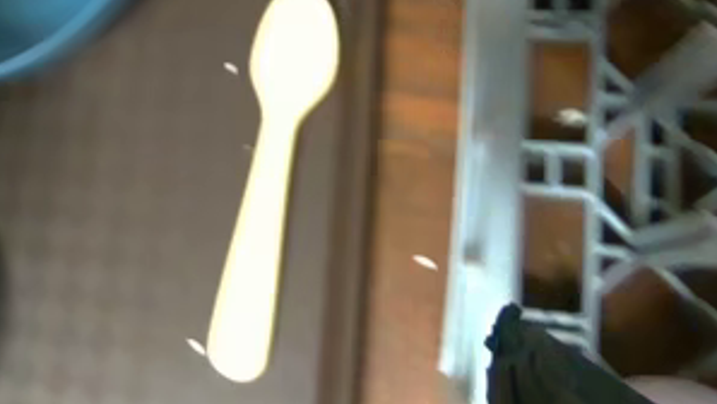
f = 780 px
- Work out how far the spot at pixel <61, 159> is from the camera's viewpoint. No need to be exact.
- About 333 millimetres.
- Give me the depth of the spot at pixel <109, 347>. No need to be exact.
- About 322 millimetres.
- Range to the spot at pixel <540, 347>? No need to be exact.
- About 94 millimetres.
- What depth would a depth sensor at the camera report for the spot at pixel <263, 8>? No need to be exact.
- About 333 millimetres.
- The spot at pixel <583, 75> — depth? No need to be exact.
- About 318 millimetres.
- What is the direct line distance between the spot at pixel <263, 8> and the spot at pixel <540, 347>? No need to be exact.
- About 266 millimetres.
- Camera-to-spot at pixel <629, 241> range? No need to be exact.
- About 304 millimetres.
